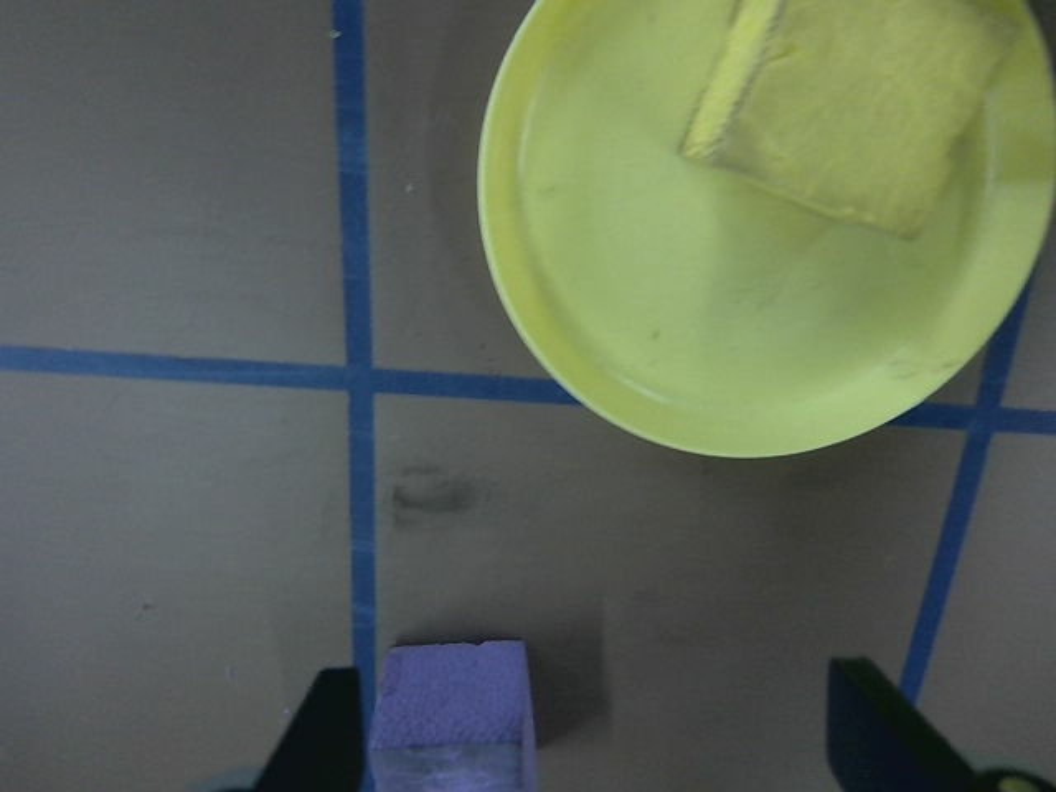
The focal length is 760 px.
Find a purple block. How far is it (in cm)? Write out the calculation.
Position in the image: (452, 726)
Opposite edges: (373, 716), (532, 716)
Apparent size = 532 - 373 = 159 px
Physical size: about 5.9 cm
Depth = focal length * physical size / apparent size = 760 * 5.9 / 159 = 28.2 cm
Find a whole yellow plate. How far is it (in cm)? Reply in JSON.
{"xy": [731, 322], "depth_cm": 27.4}
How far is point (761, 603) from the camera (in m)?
0.317
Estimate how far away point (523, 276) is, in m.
0.262
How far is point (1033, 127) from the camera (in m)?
0.237
